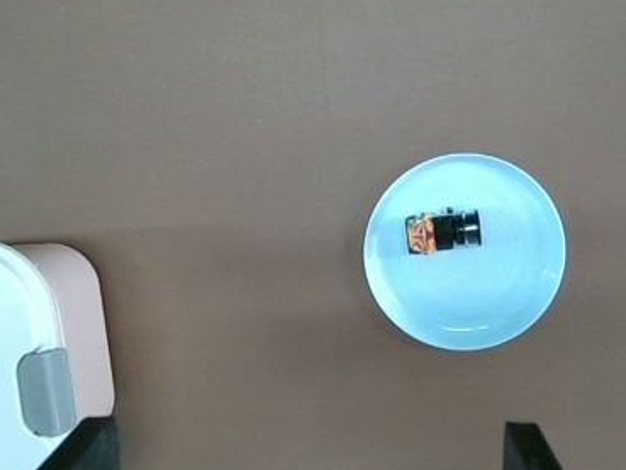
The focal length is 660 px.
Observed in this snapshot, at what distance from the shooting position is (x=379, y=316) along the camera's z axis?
63.5 cm

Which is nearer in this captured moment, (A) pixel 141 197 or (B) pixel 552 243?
(B) pixel 552 243

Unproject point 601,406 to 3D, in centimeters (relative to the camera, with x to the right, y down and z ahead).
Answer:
(27.8, 16.5, 62.1)

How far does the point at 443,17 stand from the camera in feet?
1.907

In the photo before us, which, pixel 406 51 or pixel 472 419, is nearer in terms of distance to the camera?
pixel 406 51

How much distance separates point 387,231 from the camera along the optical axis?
0.613 m

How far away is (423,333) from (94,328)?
1.003 ft

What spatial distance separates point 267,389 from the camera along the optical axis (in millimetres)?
660

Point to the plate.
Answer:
(511, 284)

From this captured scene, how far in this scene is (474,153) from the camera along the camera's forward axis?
1.965ft

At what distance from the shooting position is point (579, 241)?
598 mm

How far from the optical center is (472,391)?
0.635 metres

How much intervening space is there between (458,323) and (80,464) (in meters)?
0.521

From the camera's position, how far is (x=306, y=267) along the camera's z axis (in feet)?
2.084

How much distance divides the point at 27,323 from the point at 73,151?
0.200m

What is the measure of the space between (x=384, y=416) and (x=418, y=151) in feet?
0.854

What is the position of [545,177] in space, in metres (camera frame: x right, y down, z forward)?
(0.216, -0.053, 0.593)

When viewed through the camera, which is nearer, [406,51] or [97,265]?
[406,51]
